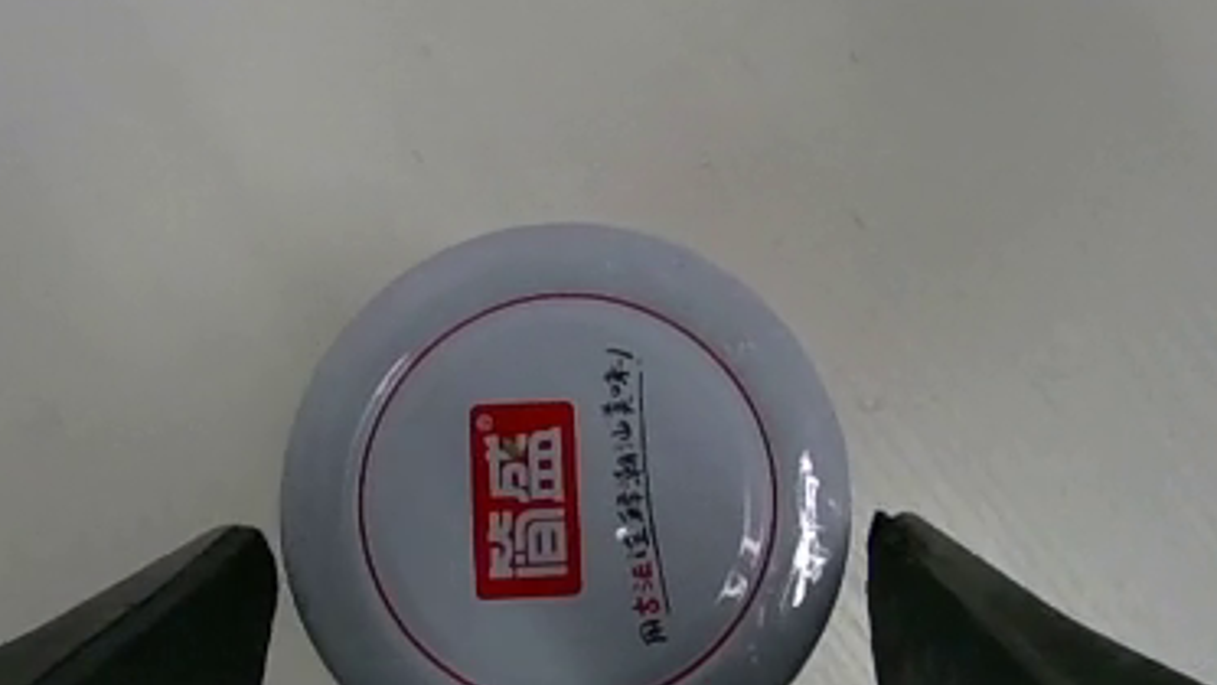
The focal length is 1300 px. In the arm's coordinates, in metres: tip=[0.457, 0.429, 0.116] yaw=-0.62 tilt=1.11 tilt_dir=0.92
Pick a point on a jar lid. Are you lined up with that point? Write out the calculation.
Jar lid: pixel (566, 503)
Where the gripper would land if lowered vertically: (568, 547)
Offset right in the picture ≈ 0.000 m
Offset up in the picture ≈ 0.004 m
Picture right, in the arm's axes = (cos(yaw), sin(yaw)) = (cos(-0.62), sin(-0.62)) = (0.814, -0.581)
Picture up, in the arm's axes = (-sin(yaw), cos(yaw)) = (0.581, 0.814)
Move = offset right · picture right + offset up · picture up = 0.000 · (0.814, -0.581) + 0.004 · (0.581, 0.814) = (0.002, 0.003) m
New position = tip + move = (0.457, 0.429) + (0.002, 0.003) = (0.459, 0.432) m
Distance to move = √(0.002² + 0.003²) = 0.004 m
Lined up (within 0.02 m)? 0.004 < 0.02, so yes
